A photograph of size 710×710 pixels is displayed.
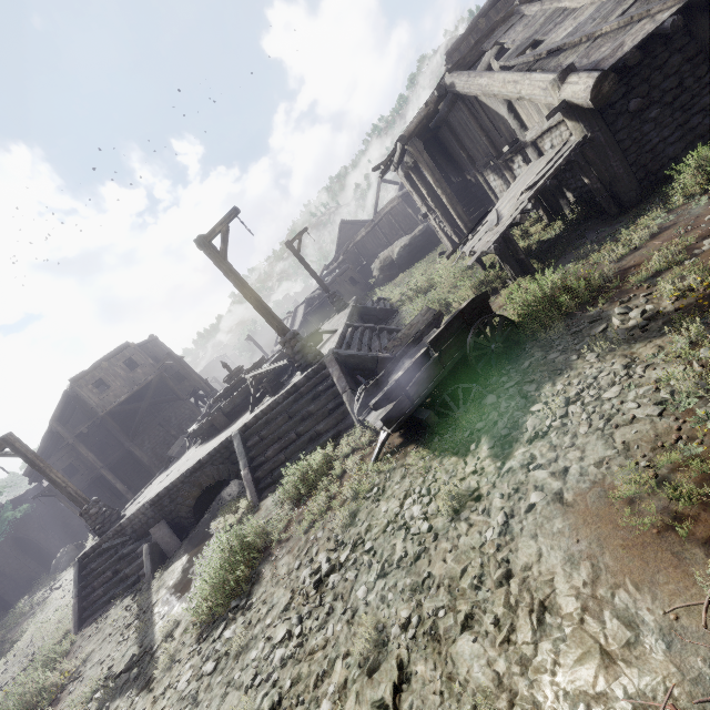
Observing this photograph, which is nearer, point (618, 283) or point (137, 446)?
point (618, 283)

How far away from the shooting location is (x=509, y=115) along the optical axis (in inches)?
390

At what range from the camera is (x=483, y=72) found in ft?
33.4

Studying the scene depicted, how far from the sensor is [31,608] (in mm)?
18766

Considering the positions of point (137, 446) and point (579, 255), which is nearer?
point (579, 255)

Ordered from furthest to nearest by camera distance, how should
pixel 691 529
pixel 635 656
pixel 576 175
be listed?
pixel 576 175 > pixel 691 529 > pixel 635 656

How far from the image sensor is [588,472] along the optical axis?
349cm

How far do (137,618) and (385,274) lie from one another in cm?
2612

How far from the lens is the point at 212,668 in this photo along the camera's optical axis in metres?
5.01

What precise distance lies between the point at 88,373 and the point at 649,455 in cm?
3010

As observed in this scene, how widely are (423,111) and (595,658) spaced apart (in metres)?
14.3

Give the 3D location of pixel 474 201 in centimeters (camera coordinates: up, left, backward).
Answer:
(687, -533, -1588)

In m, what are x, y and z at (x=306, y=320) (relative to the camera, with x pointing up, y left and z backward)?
(3.21, 4.43, -32.59)

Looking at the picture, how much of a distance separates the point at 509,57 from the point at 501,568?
41.4 feet

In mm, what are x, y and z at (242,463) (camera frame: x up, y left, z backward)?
(-3011, 3135, -9883)

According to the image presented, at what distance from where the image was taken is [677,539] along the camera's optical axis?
258 centimetres

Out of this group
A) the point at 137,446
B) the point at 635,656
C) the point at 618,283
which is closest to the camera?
the point at 635,656

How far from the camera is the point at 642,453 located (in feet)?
10.7

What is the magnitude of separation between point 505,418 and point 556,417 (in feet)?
2.42

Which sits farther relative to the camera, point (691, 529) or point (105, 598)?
point (105, 598)

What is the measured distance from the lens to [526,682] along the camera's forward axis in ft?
8.26

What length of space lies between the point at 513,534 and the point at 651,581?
1163mm

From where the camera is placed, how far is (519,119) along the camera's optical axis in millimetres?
9766
